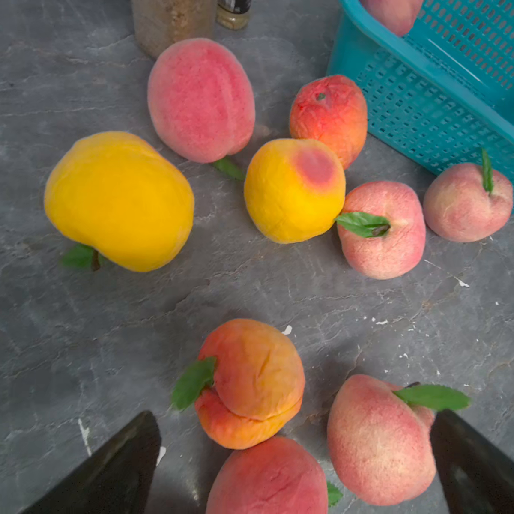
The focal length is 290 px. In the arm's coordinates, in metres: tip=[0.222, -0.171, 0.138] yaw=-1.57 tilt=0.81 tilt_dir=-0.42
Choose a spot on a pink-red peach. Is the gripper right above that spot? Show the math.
Pink-red peach: at (200, 95)
Going straight down, the gripper lands at: (243, 390)
Gap right in the picture ≈ -0.036 m
Gap up in the picture ≈ 0.165 m
Picture right, in the arm's axes = (cos(yaw), sin(yaw)) = (cos(-1.57), sin(-1.57)) = (0.001, -1.000)
Picture up, in the arm's axes = (-sin(yaw), cos(yaw)) = (1.000, 0.001)
Move = gap right * picture right + gap up * picture up = -0.036 * (0.001, -1.000) + 0.165 * (1.000, 0.001) = (0.165, 0.036) m
Goal = tip + move = (0.222, -0.171) + (0.165, 0.036) = (0.387, -0.135) m
Distance to move = sqrt(0.165^2 + 0.036^2) = 0.169 m
Lined up (within 0.02 m)? 0.169 >= 0.02, so no
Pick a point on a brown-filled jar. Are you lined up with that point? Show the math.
Brown-filled jar: at (169, 22)
Going straight down, the gripper lands at: (243, 390)
Gap right in the picture ≈ -0.060 m
Gap up in the picture ≈ 0.233 m
Picture right, in the arm's axes = (cos(yaw), sin(yaw)) = (cos(-1.57), sin(-1.57)) = (0.001, -1.000)
Picture up, in the arm's axes = (-sin(yaw), cos(yaw)) = (1.000, 0.001)
Move = gap right * picture right + gap up * picture up = -0.060 * (0.001, -1.000) + 0.233 * (1.000, 0.001) = (0.233, 0.060) m
Goal = tip + move = (0.222, -0.171) + (0.233, 0.060) = (0.455, -0.111) m
Distance to move = sqrt(0.233^2 + 0.060^2) = 0.241 m
Lined up (within 0.02 m)? 0.241 >= 0.02, so no
